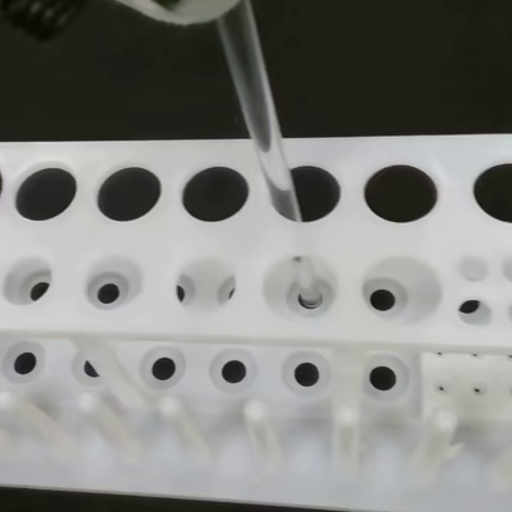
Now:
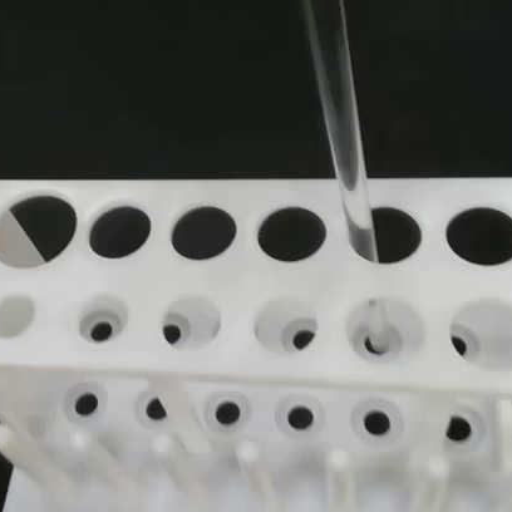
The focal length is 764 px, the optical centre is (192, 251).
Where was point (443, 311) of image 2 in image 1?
[358, 268]
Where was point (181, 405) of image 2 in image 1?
[111, 364]
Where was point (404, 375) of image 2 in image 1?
[319, 331]
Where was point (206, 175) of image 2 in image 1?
[144, 131]
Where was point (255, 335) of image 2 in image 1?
[177, 295]
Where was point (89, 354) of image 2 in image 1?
[14, 316]
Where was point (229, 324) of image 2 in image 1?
[151, 285]
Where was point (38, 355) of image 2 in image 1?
out of view
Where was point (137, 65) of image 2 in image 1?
[74, 19]
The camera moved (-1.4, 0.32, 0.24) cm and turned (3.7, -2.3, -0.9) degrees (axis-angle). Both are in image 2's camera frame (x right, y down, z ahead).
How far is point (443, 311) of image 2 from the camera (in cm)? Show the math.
Match in image 1: (358, 268)
Lens distortion: small
Without the rotation = (358, 268) rotated by (-3.7, 2.3, 0.9) degrees = (390, 321)
Parallax in x = 390 − 443 = -53 px
Pixels from centre = 390 − 192 = 198 px
Depth = (focal length × move right − pixels from centre × move ahead) ÷ parallax = (764 × (-1.4) − 198 × 0.24) ÷ (-53) = (-1069.6 − 47.52) ÷ (-53) = -1117.12 ÷ (-53) = 21.1 cm
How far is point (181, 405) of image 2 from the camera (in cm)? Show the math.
Match in image 1: (111, 364)
Lens distortion: small
Without the rotation = (111, 364) rotated by (-3.7, 2.3, 0.9) degrees = (139, 413)
Parallax in x = 139 − 181 = -42 px
Pixels from centre = 139 − 192 = -53 px
Depth = (focal length × move right − pixels from centre × move ahead) ÷ parallax = (764 × (-1.4) − (-53) × 0.24) ÷ (-42) = (-1069.6 − (-12.72)) ÷ (-42) = -1056.88 ÷ (-42) = 25.2 cm
